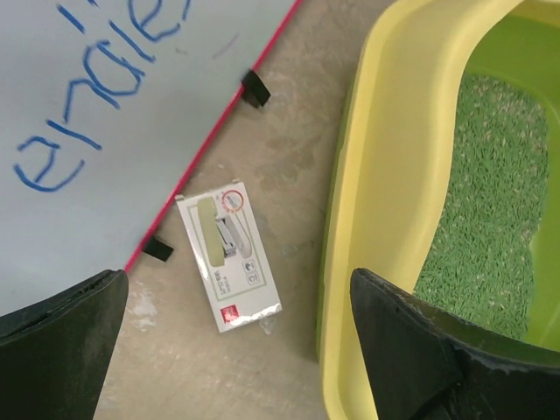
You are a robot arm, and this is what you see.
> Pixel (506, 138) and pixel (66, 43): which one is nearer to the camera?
pixel (66, 43)
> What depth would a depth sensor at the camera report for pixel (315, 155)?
around 13.8 inches
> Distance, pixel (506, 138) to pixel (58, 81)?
around 15.9 inches
